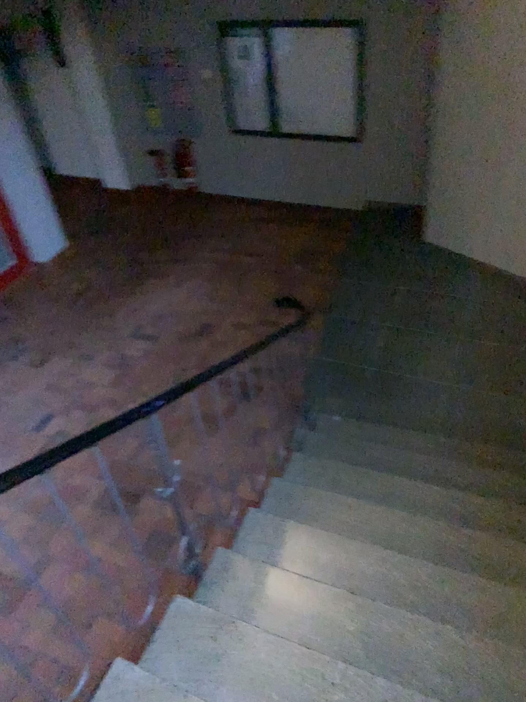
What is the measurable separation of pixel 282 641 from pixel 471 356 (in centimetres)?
324

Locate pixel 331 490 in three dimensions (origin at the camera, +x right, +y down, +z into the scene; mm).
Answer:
(351, 742, 2938)

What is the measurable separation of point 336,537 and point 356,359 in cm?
229

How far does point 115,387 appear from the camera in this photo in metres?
4.98

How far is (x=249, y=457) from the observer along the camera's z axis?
4.22 m

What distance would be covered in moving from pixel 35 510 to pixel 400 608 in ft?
9.44

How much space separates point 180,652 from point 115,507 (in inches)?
92.4

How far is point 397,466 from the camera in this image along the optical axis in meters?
3.31

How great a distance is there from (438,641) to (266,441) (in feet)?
7.93

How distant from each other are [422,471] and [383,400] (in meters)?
1.02

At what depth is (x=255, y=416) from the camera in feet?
15.0

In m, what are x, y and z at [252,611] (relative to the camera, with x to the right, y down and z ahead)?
(-0.03, 0.93, 2.02)

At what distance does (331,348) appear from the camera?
4789mm

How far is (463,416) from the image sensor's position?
13.0 ft

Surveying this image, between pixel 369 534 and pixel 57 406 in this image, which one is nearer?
pixel 369 534

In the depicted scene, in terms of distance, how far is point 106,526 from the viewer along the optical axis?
3.91 metres

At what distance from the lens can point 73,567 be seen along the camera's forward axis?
3680 millimetres

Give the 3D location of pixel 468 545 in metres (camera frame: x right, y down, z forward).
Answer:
(0.91, 0.89, 2.56)

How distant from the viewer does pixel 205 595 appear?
210 cm
